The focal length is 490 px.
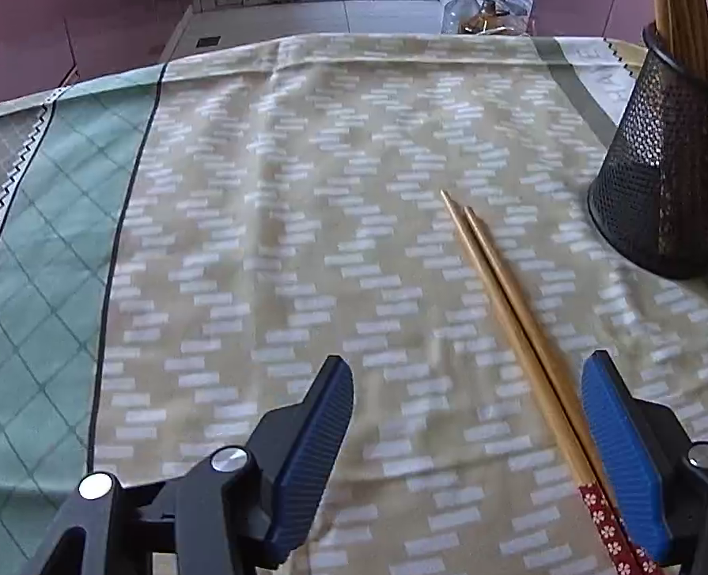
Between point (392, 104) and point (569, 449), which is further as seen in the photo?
point (392, 104)

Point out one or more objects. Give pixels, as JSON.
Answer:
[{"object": "black mesh cup", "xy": [693, 170]}]

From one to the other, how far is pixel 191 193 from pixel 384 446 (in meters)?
0.151

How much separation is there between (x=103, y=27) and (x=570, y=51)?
127.9 cm

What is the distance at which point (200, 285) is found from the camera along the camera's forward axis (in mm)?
198

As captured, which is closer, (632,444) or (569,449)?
(632,444)

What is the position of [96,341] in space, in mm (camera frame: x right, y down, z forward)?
(-108, 24, 181)

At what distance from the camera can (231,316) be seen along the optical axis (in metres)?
0.189

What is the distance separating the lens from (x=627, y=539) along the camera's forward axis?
128 mm

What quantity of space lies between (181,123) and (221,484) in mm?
242

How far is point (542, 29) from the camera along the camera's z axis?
1209 mm

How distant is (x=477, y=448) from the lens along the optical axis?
0.510 ft

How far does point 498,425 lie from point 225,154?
0.621 ft

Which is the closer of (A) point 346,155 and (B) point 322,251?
(B) point 322,251

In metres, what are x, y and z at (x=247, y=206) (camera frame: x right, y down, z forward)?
(-0.051, -0.037, 0.224)

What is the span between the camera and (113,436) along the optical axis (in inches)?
6.18

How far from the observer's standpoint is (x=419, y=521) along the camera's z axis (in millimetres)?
141

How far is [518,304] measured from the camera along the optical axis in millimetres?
187
